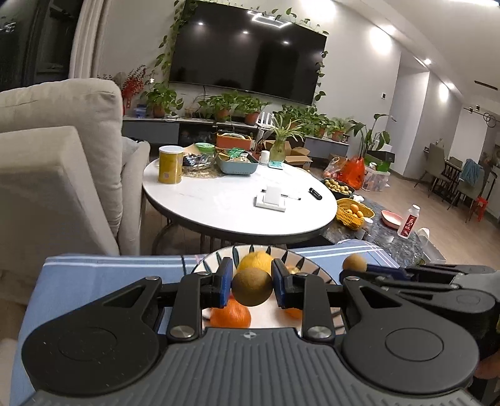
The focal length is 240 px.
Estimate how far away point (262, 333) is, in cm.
6.1
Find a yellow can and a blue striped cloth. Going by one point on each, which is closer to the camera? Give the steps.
Yellow can: at (171, 154), depth ≈ 72.7 cm
Blue striped cloth: at (70, 281), depth ≈ 21.6 cm
Compare the depths: 21.6 < 72.7
Answer: blue striped cloth
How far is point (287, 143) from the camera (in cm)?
242.5
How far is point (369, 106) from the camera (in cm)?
285.0
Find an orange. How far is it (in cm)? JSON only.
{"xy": [235, 316], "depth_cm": 20.2}
